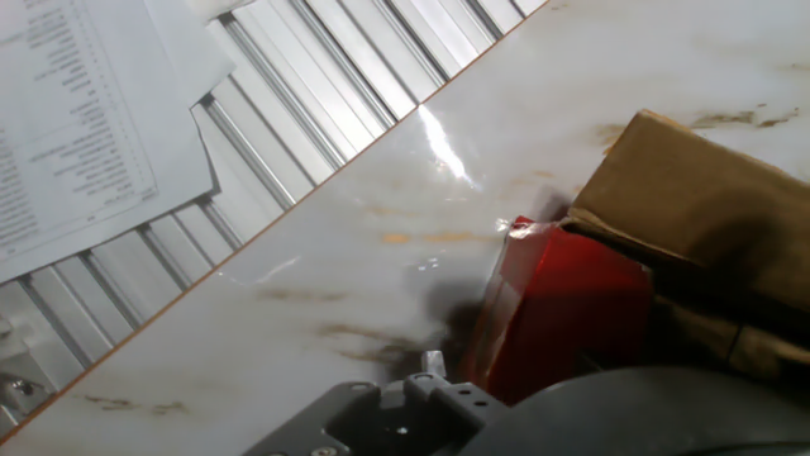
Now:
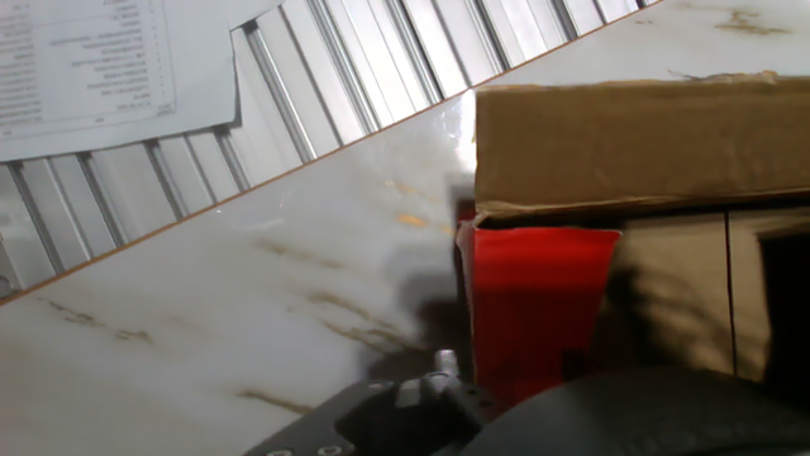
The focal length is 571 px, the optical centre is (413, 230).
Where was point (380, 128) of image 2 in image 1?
[346, 162]
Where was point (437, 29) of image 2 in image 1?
[376, 61]
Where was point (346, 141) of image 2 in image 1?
[318, 181]
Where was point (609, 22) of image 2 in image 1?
[528, 14]
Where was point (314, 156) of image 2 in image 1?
[293, 202]
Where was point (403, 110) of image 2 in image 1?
[363, 141]
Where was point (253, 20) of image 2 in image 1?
[209, 94]
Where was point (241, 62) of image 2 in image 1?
[206, 134]
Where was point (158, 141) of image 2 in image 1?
[149, 224]
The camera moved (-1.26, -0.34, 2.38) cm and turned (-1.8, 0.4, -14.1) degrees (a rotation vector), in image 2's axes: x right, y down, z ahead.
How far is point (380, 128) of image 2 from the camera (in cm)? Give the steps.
In image 1: (346, 162)
Lens distortion: small
With the camera's turn undone = (346, 162) rotated by (1.8, -0.4, 14.1) degrees = (363, 129)
Disparity in x = 363 - 380 = -17 px
Pixels from centre = 363 - 413 = -50 px
Depth = (focal length * move right - pixels from centre * move ahead) / disparity = (571 * (-1.26) - (-50) * 2.38) / (-17) = (-719.46 - (-119)) / (-17) = -600.46 / (-17) = 35.3 cm
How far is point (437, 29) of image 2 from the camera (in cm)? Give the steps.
In image 1: (376, 61)
Lens distortion: small
With the camera's turn undone = (376, 61) rotated by (1.8, -0.4, 14.1) degrees = (417, 37)
Disparity in x = 417 - 437 = -20 px
Pixels from centre = 417 - 413 = 4 px
Depth = (focal length * move right - pixels from centre * move ahead) / disparity = (571 * (-1.26) - 4 * 2.38) / (-20) = (-719.46 - 9.52) / (-20) = -728.98 / (-20) = 36.4 cm
